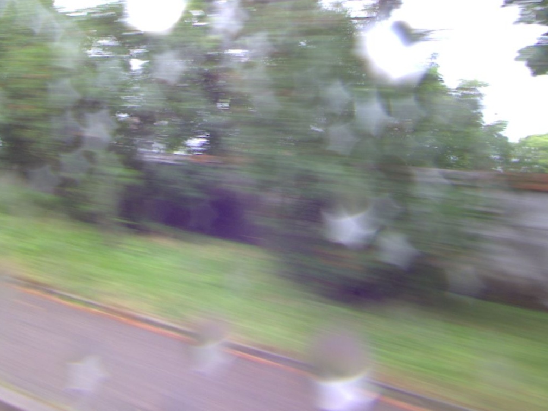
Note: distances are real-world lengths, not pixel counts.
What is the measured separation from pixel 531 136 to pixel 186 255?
224 feet

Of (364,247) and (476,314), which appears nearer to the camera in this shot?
(364,247)

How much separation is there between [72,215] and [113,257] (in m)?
3.83

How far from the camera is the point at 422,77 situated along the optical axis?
22.7 ft

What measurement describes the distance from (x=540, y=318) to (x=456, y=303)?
3.13 ft

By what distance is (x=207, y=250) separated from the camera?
872cm

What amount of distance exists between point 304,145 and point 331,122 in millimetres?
1078

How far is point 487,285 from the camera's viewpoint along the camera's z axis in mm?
8141

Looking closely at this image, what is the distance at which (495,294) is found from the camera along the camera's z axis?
7.97m

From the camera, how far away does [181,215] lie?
12.3 m

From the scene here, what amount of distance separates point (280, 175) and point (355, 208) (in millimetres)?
805

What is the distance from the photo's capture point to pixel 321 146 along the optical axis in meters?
5.83

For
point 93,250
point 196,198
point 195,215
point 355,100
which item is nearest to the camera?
point 355,100

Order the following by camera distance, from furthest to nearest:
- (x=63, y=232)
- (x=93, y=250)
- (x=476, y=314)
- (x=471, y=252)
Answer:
(x=63, y=232) → (x=93, y=250) → (x=476, y=314) → (x=471, y=252)

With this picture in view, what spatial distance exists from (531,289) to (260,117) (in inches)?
178

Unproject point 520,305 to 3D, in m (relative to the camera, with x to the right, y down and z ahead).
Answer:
(3.30, 1.30, 7.78)

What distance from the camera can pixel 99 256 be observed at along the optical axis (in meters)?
6.69

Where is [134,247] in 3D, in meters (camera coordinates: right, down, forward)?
(-1.98, 0.58, 7.47)

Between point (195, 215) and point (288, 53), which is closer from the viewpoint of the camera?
point (288, 53)

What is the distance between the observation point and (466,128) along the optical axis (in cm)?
623

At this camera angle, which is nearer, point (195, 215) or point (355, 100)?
point (355, 100)

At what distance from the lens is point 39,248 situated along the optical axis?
675 cm

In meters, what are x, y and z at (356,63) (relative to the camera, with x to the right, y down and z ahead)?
(1.04, -1.77, 7.01)
